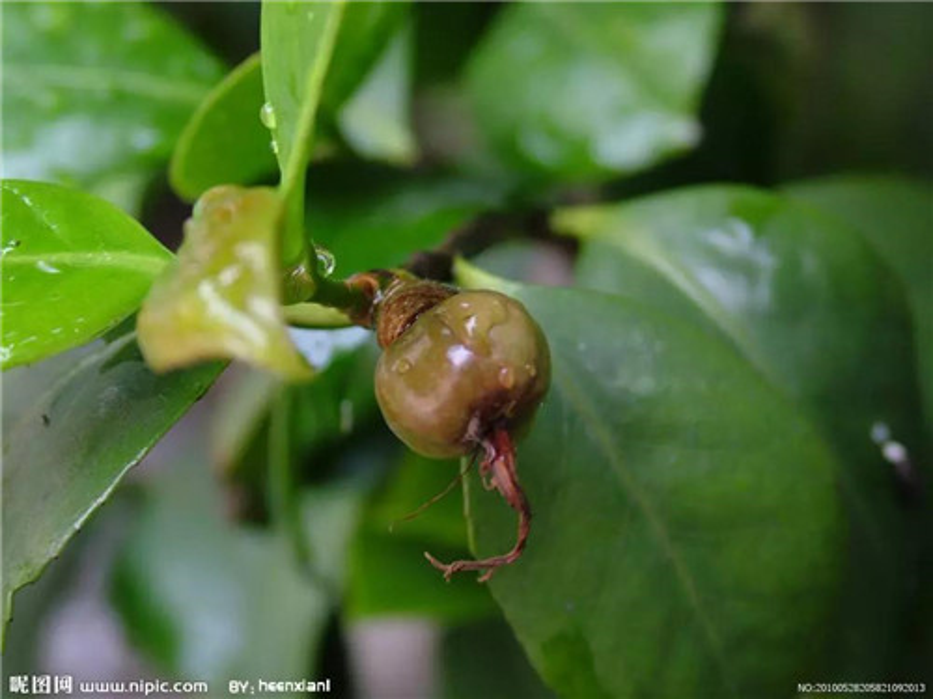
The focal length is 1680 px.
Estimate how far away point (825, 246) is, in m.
0.20
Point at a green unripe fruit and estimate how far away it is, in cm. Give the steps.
Pixel: (463, 373)
Edges: (389, 424), (536, 323)
Span in pixels = √((536 − 389)² + (424 − 323)²) = 178 px
Actual span ≈ 1.5 cm
Depth = focal length × actual span / span in pixels = 1680 × 1.5 / 178 = 14.2 cm
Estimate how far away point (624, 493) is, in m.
0.17
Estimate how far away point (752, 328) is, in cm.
19.6
